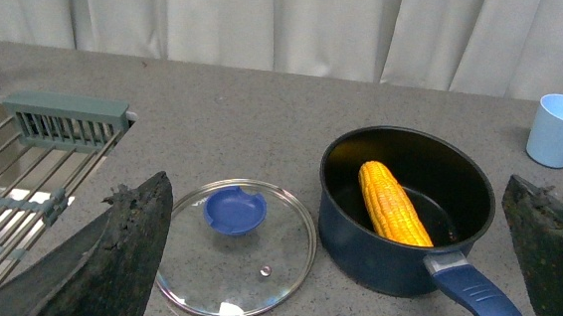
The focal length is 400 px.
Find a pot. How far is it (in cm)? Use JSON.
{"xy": [450, 192], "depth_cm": 44.6}
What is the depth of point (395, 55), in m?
0.683
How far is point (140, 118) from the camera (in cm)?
59.7
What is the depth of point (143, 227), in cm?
8.2
